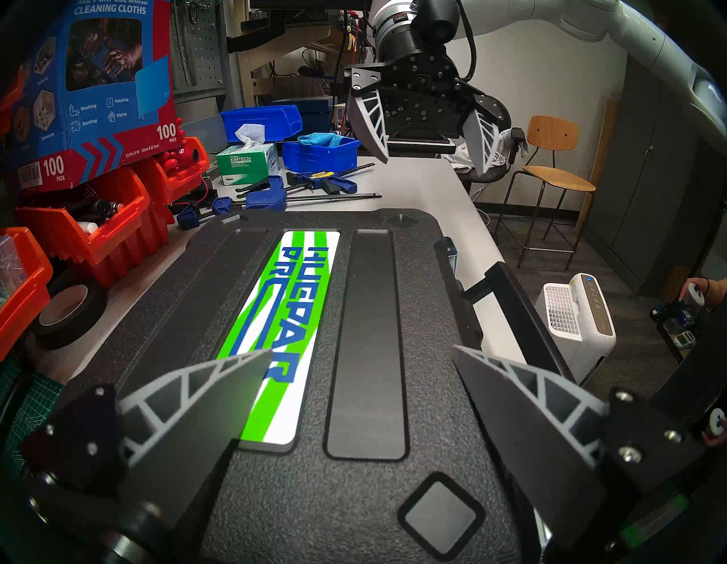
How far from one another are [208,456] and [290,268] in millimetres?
118

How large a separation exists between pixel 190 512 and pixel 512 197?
3002 mm

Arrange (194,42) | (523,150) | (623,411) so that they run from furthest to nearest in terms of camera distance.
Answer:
(523,150) → (194,42) → (623,411)

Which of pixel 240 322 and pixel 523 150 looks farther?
pixel 523 150

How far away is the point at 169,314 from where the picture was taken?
139mm

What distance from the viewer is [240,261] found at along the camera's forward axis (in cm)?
17.8

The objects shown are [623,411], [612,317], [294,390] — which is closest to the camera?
[623,411]

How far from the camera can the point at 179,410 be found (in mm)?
62

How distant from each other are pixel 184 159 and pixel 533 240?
245.8cm

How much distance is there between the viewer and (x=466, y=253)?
398 millimetres

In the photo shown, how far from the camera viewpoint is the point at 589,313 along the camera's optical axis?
91.5 cm

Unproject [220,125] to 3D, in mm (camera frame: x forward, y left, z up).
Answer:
(638, 361, 399)

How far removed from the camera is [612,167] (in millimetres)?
1877

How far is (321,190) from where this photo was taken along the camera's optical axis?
0.597 metres

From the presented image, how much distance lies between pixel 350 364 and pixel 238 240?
0.139m

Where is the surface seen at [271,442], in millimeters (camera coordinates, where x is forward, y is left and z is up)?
(90, 32, -55)

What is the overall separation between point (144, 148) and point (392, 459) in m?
0.387

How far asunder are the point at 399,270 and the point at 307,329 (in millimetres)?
70

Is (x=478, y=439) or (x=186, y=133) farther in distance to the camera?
(x=186, y=133)

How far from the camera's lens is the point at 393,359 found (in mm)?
118

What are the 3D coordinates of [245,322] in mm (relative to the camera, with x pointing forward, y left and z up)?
(136, 59, -20)

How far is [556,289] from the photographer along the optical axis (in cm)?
110.9

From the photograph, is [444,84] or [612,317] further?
[612,317]
